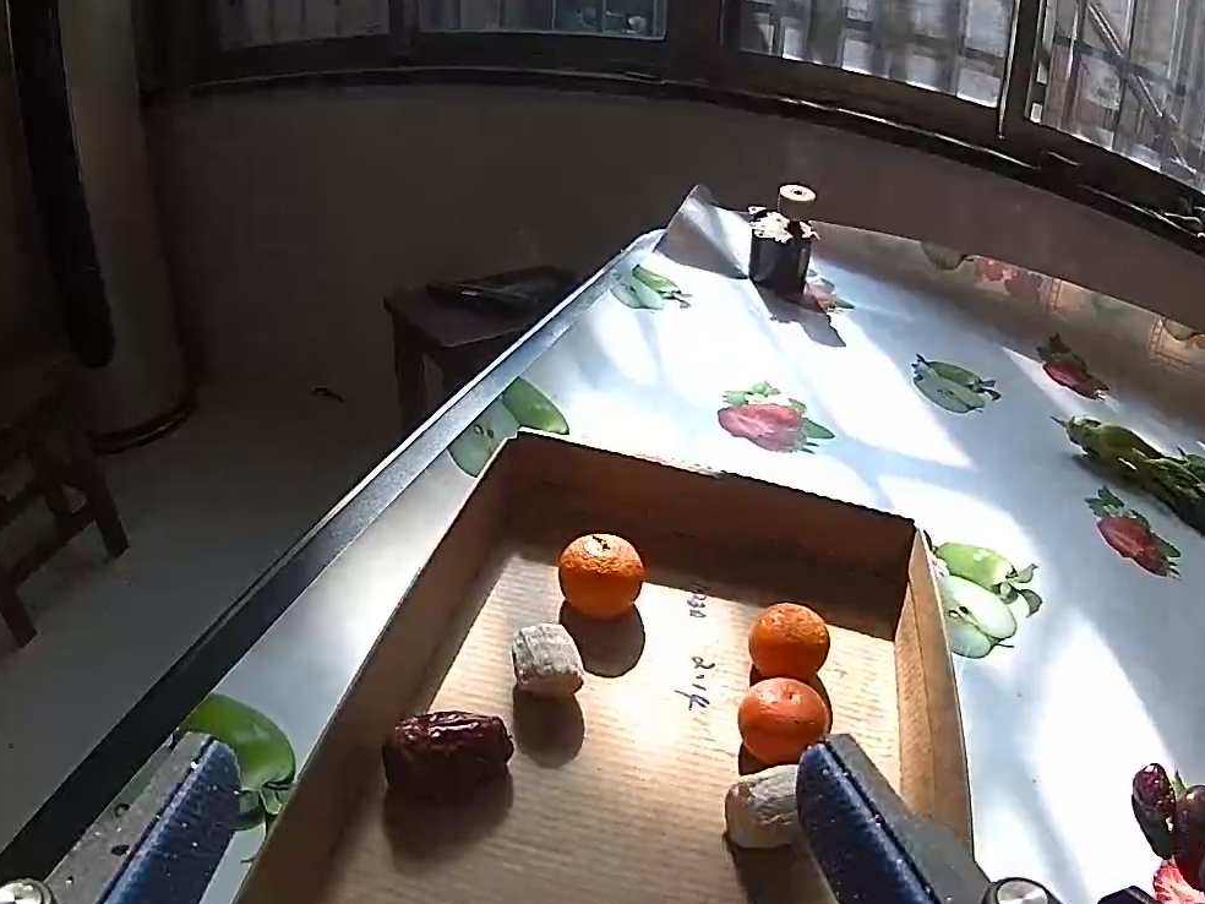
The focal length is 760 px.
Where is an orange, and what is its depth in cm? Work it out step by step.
Pixel: (600, 575)
Edges: (559, 575), (644, 575)
Size in pixels = 644 - 559 = 85 px
True size ≈ 3.5 cm
Depth = focal length × true size / size in pixels = 760 × 3.5 / 85 = 31.3 cm
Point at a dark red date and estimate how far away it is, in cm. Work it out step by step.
Pixel: (445, 752)
Edges: (385, 766), (511, 740)
Size in pixels = √((511 - 385)² + (766 - 740)²) = 129 px
True size ≈ 4.4 cm
Depth = focal length × true size / size in pixels = 760 × 4.4 / 129 = 25.9 cm
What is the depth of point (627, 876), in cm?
22.5
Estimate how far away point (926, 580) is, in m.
0.292
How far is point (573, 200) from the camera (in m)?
1.353
